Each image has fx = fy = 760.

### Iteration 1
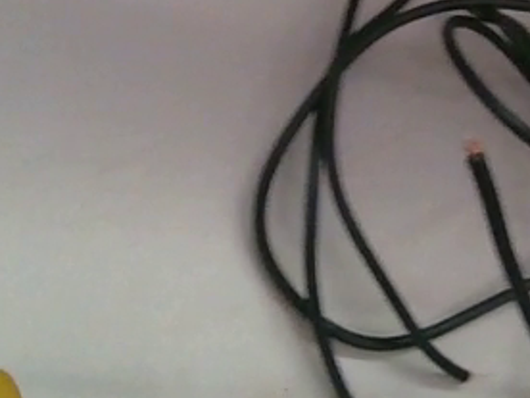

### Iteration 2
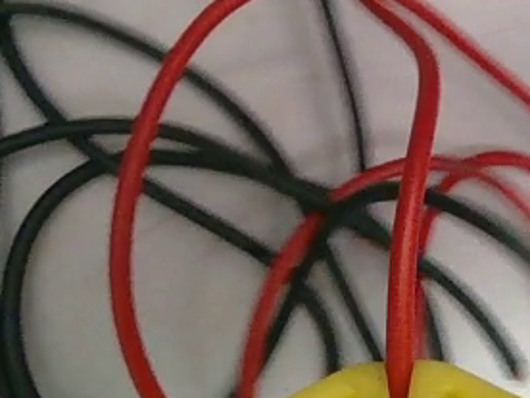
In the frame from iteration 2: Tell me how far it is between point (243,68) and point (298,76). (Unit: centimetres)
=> 1.1 cm
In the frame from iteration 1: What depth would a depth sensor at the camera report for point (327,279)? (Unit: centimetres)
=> 18.0 cm

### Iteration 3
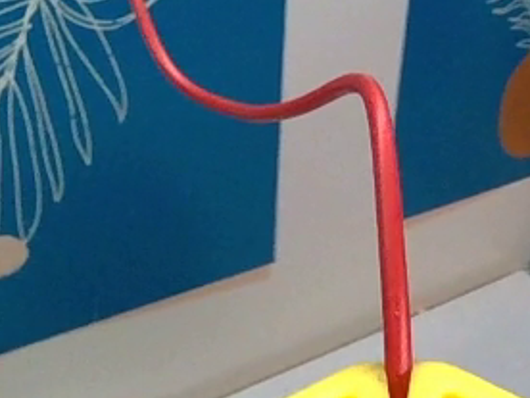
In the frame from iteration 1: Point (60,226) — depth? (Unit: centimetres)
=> 17.1 cm
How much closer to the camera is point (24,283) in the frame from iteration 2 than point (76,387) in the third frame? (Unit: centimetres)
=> 53.6 cm
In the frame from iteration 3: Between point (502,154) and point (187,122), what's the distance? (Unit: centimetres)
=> 38.8 cm
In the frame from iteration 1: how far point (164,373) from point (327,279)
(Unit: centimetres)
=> 4.1 cm
